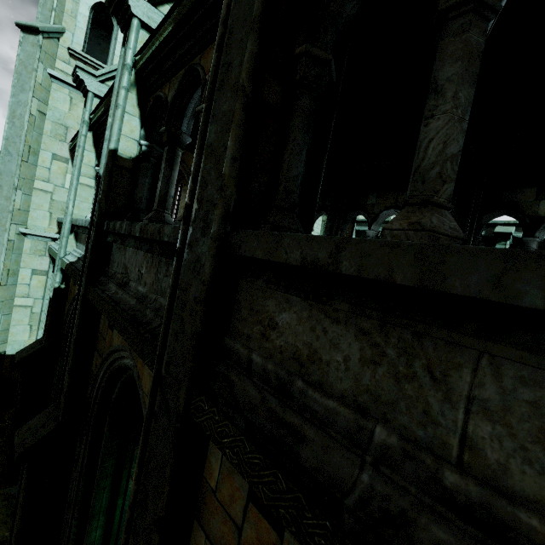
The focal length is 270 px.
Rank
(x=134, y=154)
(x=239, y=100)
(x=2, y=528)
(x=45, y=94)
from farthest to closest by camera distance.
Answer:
(x=45, y=94) > (x=2, y=528) > (x=134, y=154) > (x=239, y=100)

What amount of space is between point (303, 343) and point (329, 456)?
0.47 m

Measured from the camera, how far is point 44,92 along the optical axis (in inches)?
315

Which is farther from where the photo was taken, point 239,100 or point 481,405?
point 239,100

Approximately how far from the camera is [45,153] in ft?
27.3

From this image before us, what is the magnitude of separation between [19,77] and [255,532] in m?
11.5

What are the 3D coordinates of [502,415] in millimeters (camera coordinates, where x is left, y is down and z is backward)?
(-681, 422, -806)

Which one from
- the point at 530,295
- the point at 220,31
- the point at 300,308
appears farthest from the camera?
the point at 220,31

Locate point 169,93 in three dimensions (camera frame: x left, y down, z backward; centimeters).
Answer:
(134, -232, -353)

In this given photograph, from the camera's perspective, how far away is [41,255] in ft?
28.3

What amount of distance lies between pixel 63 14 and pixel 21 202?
5721 millimetres

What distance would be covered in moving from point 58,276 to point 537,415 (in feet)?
25.7

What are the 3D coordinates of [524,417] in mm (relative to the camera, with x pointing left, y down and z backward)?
(-715, 411, -772)

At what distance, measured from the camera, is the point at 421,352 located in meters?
0.98

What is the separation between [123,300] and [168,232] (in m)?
1.24

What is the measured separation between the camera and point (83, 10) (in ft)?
27.5

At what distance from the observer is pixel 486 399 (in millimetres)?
836

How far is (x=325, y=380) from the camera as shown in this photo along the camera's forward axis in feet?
4.07

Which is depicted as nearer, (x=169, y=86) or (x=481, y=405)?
(x=481, y=405)

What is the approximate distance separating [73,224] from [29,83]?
5039 millimetres

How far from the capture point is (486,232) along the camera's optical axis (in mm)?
14562

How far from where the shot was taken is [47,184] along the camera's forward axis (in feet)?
27.8

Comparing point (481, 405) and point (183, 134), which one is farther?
point (183, 134)
